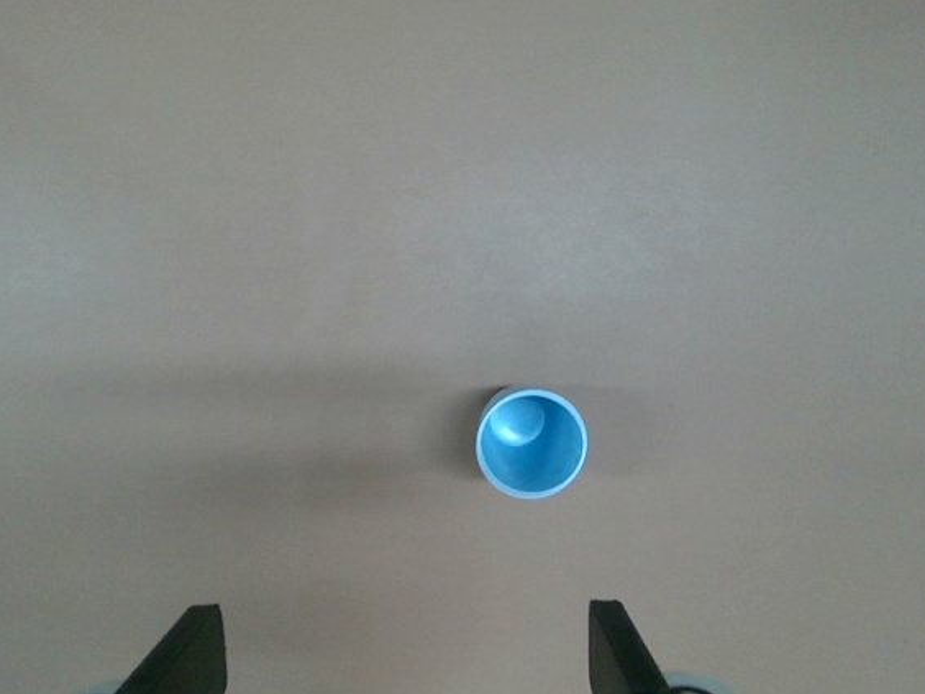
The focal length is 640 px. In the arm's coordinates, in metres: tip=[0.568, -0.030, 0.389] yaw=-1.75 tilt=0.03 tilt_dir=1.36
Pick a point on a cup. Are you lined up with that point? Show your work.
Cup: at (530, 430)
Where the gripper would land: (444, 398)
Gap right in the image ≈ 0.075 m
Gap up in the image ≈ -0.027 m
Image right, in the arm's axes = (cos(yaw), sin(yaw)) = (cos(-1.75), sin(-1.75)) = (-0.178, -0.984)
Image up, in the arm's axes = (-sin(yaw), cos(yaw)) = (0.984, -0.178)
Move = gap right · image right + gap up · image up = 0.075 · (-0.178, -0.984) + (-0.027) · (0.984, -0.178) = (-0.040, -0.069) m
New position = tip + move = (0.568, -0.030) + (-0.040, -0.069) = (0.528, -0.099) m
Distance to move = √((-0.040)² + (-0.069)²) = 0.080 m
Lined up (within 0.02 m)? 0.080 ≥ 0.02, so no
